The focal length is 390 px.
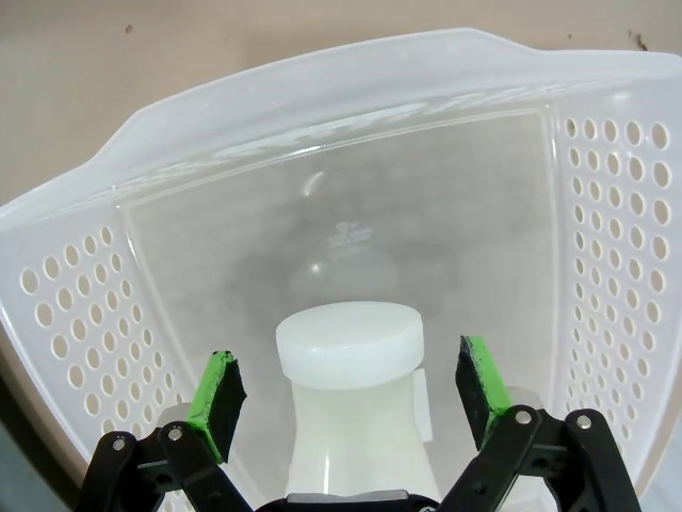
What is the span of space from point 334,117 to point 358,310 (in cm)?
7.3

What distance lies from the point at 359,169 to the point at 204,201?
6.3 centimetres

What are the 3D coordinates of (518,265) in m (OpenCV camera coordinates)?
(0.079, 0.000, 0.161)

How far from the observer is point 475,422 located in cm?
11.1

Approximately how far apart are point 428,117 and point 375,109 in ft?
0.23

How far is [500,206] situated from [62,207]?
156 millimetres

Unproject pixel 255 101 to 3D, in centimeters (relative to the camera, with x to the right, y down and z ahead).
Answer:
(-1.7, -3.2, 7.0)

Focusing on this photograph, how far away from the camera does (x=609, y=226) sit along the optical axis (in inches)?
4.81

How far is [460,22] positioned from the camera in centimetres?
12.6

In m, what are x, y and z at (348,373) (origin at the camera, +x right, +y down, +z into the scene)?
(0.002, 0.033, 0.116)

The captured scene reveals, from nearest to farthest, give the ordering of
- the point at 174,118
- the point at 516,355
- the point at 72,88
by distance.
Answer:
1. the point at 174,118
2. the point at 72,88
3. the point at 516,355

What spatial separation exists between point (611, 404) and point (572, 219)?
0.280ft

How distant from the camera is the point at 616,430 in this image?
13.0 centimetres

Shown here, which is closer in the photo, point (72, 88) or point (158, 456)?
point (158, 456)

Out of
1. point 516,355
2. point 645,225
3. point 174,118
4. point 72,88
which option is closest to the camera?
point 174,118

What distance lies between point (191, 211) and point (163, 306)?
0.05 metres

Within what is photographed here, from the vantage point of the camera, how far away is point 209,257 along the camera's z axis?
0.15m

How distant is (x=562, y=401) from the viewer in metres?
0.18

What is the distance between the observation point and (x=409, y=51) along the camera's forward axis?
65mm

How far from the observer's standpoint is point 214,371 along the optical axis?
0.12m

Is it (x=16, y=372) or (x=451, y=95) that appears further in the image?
(x=16, y=372)

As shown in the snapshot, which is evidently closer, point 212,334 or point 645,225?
point 645,225

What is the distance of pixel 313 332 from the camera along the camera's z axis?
0.400ft
